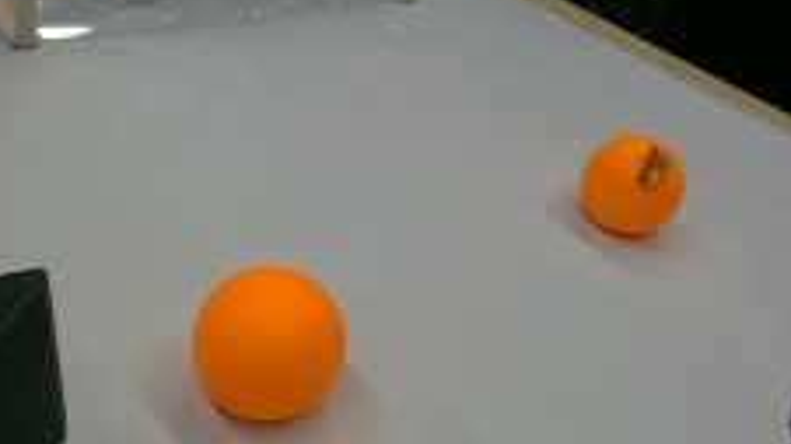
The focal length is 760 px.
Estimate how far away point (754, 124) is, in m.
0.437
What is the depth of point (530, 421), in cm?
22.5
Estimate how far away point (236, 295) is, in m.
0.192
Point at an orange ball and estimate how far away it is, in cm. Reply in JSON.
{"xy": [267, 323], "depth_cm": 18.6}
